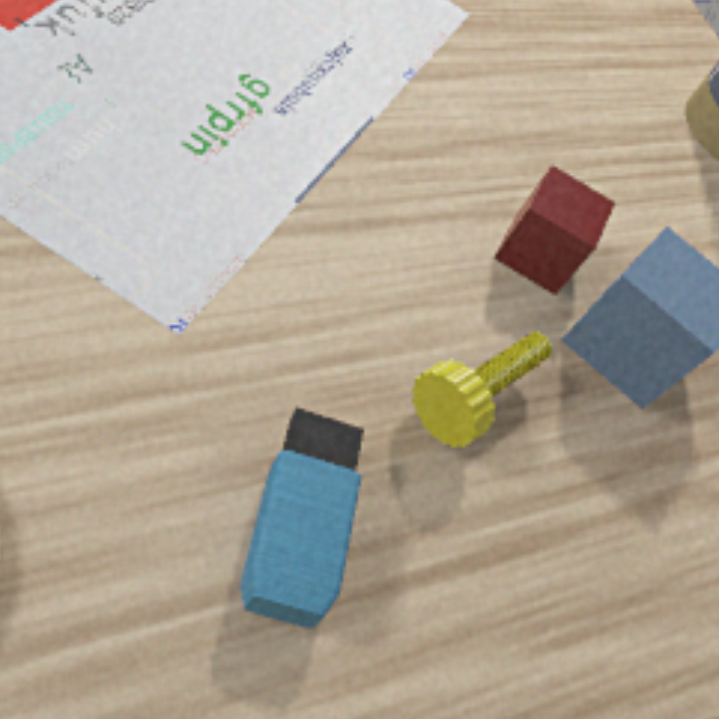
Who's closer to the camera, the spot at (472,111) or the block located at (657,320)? the block located at (657,320)
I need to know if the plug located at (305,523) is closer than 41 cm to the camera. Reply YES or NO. YES
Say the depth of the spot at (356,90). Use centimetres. 31.0 cm
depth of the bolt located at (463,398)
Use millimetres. 220 mm
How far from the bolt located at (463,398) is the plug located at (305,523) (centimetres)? 5.7 cm
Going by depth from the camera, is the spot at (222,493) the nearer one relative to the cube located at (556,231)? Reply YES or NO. YES
